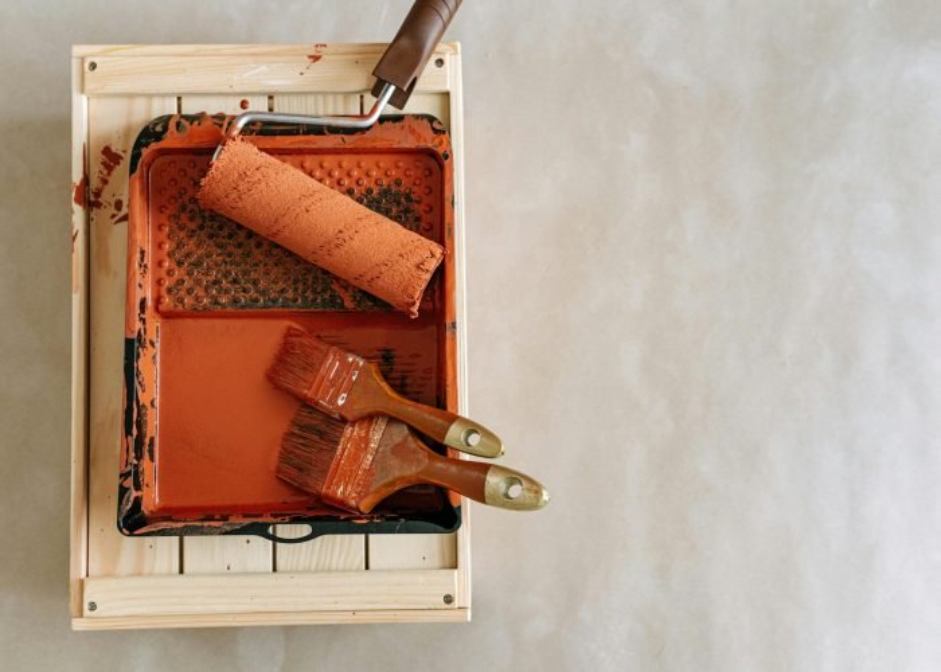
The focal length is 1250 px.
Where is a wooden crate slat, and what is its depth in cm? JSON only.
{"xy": [77, 344], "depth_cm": 94.9}
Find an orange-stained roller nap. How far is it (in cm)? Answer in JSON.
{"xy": [320, 226], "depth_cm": 91.8}
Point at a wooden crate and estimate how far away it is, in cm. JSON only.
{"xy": [98, 359], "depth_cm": 96.4}
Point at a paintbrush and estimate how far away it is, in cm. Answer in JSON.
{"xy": [387, 464], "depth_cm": 91.4}
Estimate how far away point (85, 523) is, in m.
0.95
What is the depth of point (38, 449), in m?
1.06
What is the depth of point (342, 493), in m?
0.91
